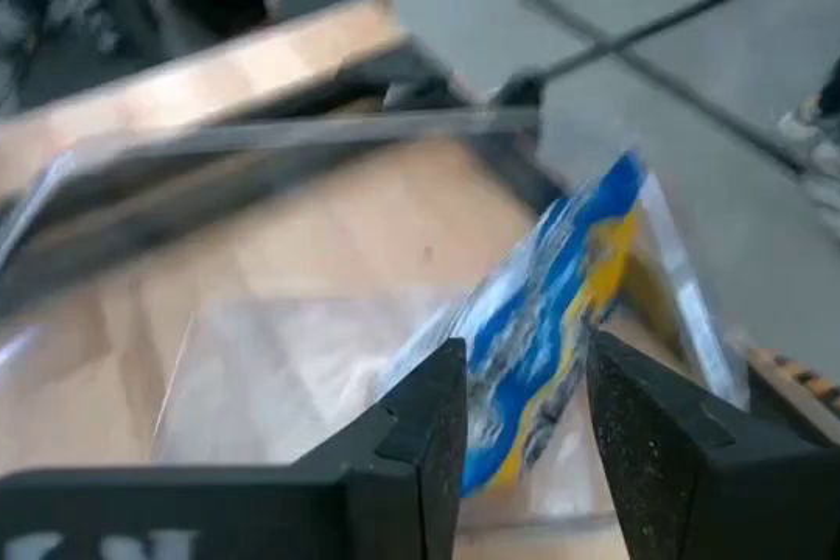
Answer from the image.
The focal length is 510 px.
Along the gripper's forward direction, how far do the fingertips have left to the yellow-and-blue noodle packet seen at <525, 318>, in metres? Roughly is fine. Around 0.06 metres forward.
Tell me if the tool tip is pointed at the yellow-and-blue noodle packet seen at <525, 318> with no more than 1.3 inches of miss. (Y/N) Y.
